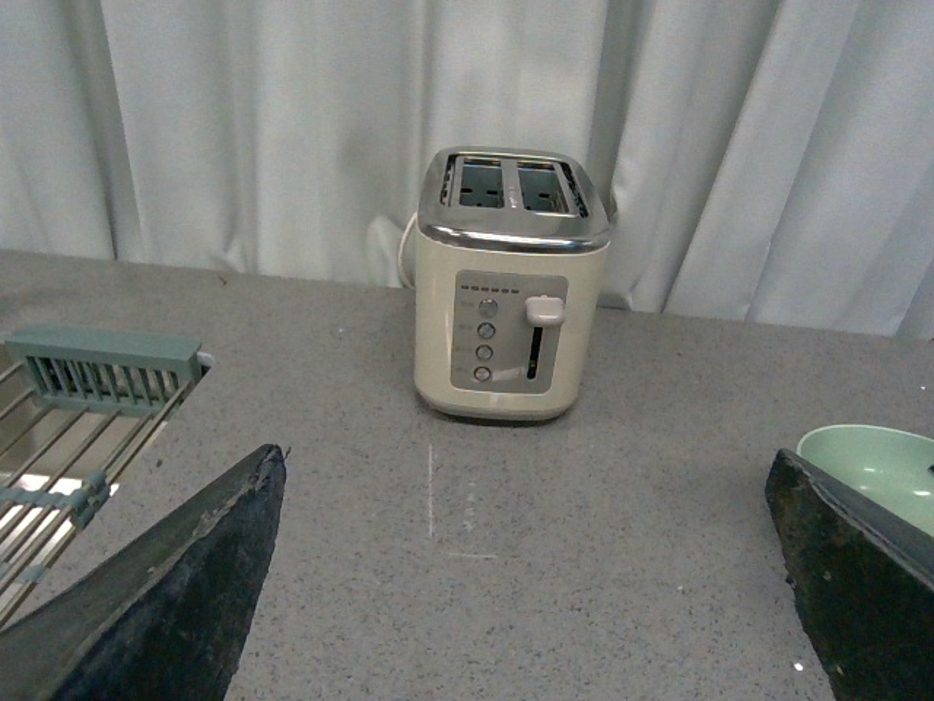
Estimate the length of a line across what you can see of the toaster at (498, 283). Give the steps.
Real size ≈ 14.1 cm
Edge pixels: (416, 278), (598, 290)
Size in the image = √((598 - 416)² + (290 - 278)²) = 182 px
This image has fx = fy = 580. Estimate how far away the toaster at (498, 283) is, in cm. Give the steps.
Distance = focal length × real size / size in the image = 580 × 14.1 / 182 = 44.9 cm
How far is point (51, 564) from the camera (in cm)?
40.4
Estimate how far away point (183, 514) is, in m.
0.078
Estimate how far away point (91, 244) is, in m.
0.757
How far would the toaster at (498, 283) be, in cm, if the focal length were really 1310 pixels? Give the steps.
Distance = focal length × real size / size in the image = 1310 × 14.1 / 182 = 101.5 cm
